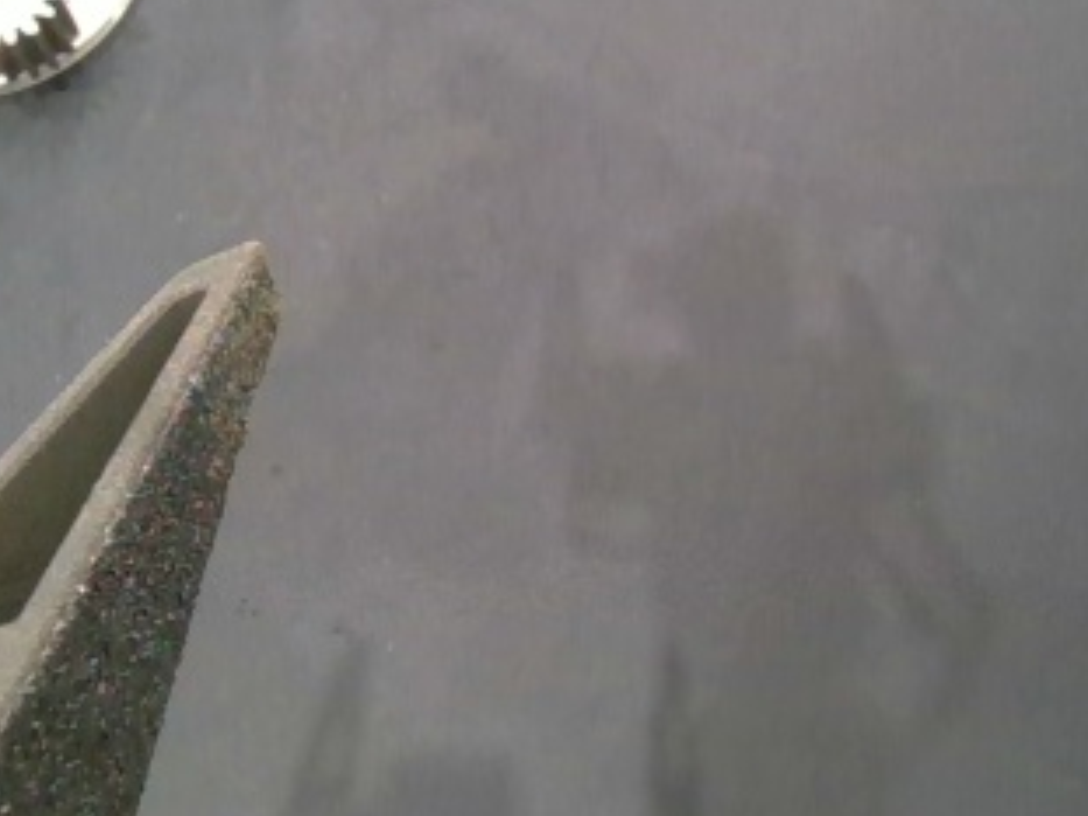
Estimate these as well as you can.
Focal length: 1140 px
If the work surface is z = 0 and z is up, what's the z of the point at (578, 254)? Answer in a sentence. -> Its height is 0.0 inches.
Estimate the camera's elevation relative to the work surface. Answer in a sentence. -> It's 15.7 inches up.
